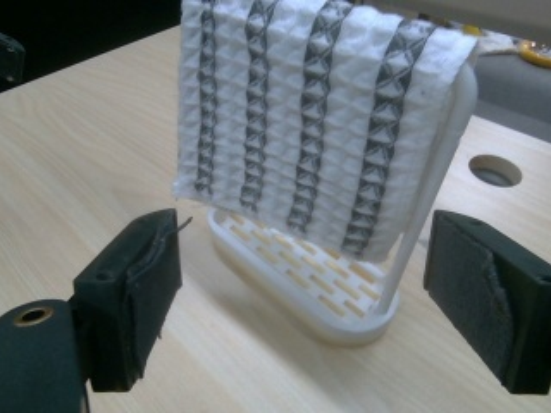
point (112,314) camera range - 7 cm
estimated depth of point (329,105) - 16 cm
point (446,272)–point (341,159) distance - 9 cm
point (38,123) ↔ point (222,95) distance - 35 cm
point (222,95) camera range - 20 cm
